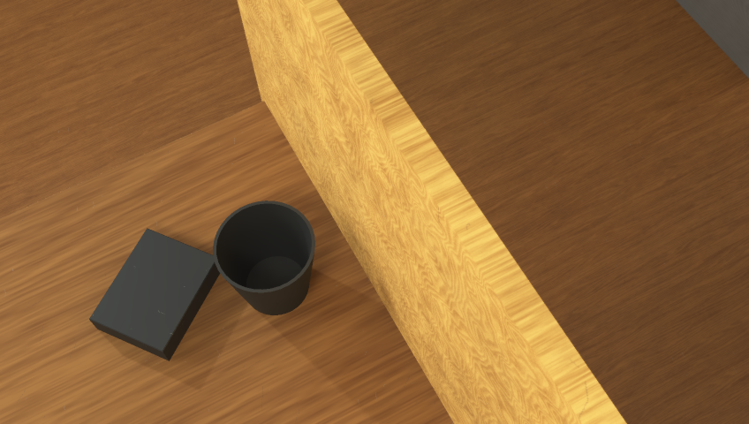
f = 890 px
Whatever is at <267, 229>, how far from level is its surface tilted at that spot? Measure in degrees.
About 81°.
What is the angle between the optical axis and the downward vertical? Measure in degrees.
About 29°.
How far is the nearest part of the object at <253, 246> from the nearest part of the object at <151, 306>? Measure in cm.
About 2.0 cm.
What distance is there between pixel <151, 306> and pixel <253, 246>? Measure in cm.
About 10.8 cm.
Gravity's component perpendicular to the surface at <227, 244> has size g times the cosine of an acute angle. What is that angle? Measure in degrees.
About 81°.
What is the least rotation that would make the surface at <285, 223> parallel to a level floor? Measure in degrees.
About 81°.
